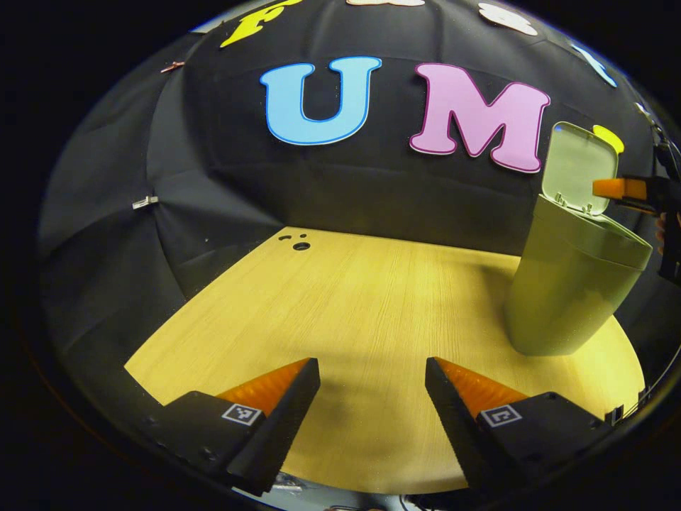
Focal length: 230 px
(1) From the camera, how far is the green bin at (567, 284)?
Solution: 19.3cm.
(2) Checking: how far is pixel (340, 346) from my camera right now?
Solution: 37.1cm.
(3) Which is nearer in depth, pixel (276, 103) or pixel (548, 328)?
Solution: Pixel (548, 328).
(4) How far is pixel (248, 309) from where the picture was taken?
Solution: 45.9cm.
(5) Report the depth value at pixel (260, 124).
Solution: 55.3cm.
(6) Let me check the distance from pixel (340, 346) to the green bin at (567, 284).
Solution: 38.2cm.
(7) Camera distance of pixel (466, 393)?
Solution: 8.6cm.
